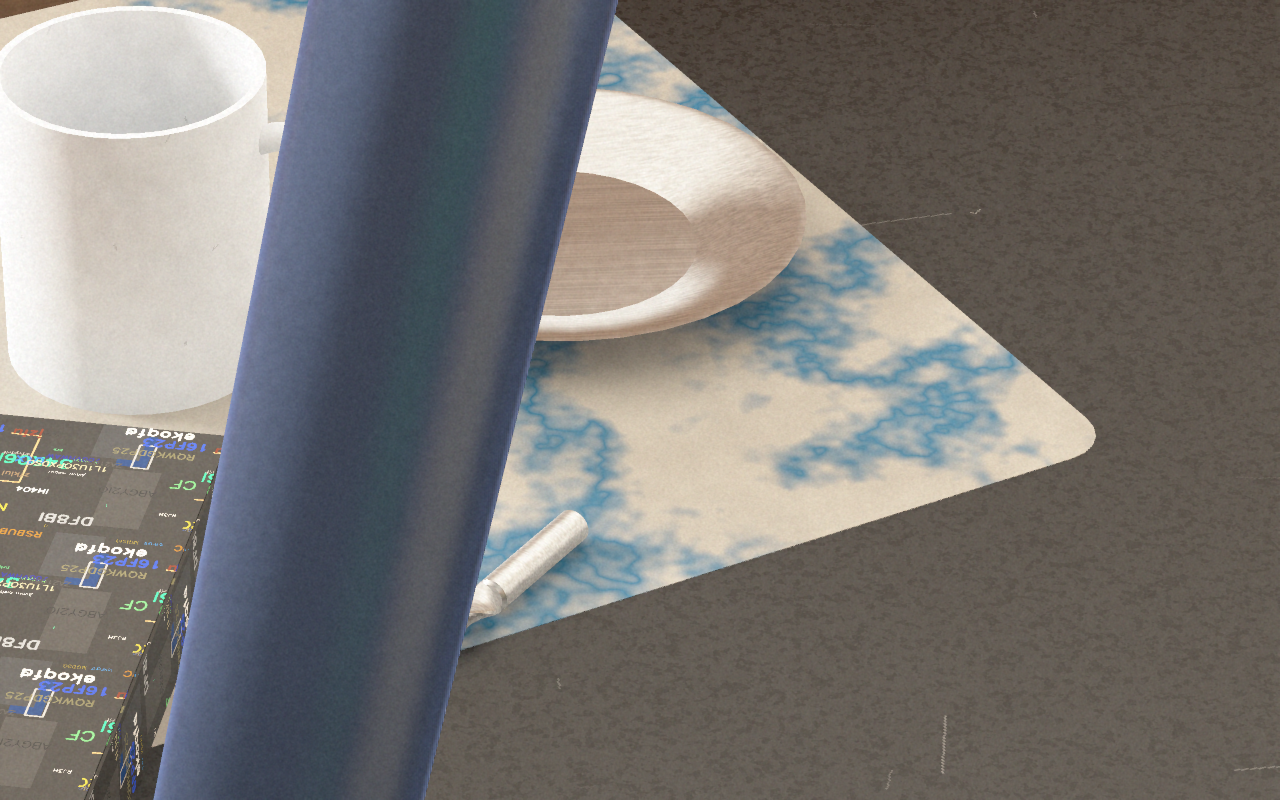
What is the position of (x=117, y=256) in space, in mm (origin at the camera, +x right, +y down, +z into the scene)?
(-171, -47, 1461)

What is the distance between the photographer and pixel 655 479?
146.9cm

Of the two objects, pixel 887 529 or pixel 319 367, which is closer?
pixel 319 367

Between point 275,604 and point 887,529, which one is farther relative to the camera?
point 887,529

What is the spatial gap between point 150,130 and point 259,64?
0.237 feet

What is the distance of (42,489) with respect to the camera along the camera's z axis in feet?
4.573

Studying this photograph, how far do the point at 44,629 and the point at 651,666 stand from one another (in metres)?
0.189

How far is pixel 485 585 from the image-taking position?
4.593ft

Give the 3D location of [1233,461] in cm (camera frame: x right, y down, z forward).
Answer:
(19.8, 2.0, 148.6)

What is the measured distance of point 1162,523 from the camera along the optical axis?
4.771 feet

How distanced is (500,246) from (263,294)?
0.150 feet

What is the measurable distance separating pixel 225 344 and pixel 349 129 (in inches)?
31.36

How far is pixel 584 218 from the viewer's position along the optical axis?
160.2 cm

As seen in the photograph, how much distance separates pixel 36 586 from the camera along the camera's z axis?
1.350 m

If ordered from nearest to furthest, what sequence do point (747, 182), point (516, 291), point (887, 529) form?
point (516, 291), point (887, 529), point (747, 182)

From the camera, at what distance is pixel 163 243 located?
1.461 m

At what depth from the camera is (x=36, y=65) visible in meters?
1.503
